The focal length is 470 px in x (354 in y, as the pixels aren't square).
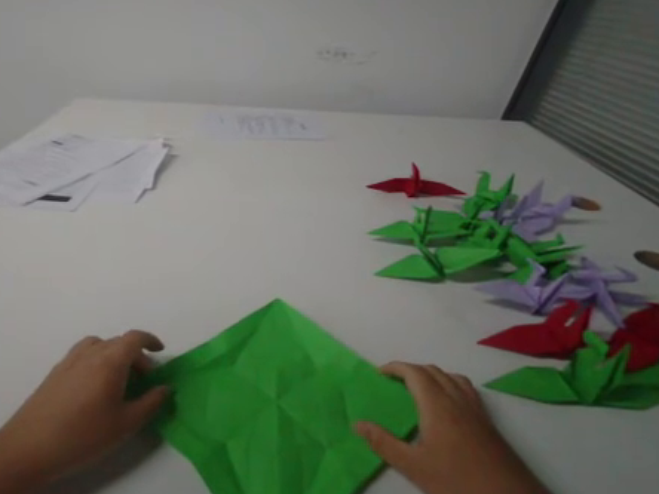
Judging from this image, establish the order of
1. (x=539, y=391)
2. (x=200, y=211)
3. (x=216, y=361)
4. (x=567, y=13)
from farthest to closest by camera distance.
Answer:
1. (x=567, y=13)
2. (x=200, y=211)
3. (x=539, y=391)
4. (x=216, y=361)

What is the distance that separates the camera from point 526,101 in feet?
4.08

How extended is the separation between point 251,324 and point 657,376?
0.39 meters

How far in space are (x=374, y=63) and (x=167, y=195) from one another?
760 mm

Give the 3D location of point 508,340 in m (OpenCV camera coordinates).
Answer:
(0.173, 0.116, 0.548)

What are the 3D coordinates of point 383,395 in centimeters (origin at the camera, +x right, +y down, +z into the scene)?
(4.2, 16.8, 48.0)

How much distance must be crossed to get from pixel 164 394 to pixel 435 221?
1.587ft

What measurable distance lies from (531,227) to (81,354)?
0.63 meters

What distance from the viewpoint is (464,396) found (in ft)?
1.42

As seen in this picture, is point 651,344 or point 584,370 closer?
point 584,370

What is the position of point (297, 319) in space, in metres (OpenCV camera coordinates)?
(-0.038, 0.096, 0.524)

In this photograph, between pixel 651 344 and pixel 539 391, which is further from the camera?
pixel 651 344

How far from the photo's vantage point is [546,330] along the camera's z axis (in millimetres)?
549

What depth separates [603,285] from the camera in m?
0.62

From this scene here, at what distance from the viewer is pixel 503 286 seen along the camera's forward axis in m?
0.61

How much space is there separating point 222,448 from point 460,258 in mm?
371

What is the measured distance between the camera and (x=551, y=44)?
1.12 m

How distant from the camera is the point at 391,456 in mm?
415

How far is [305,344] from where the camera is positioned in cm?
50.5

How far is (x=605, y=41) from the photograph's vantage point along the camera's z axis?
1063 millimetres

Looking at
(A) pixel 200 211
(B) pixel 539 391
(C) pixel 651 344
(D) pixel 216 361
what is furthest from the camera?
(A) pixel 200 211

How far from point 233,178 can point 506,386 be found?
0.49m

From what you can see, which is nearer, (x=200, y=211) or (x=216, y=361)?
(x=216, y=361)
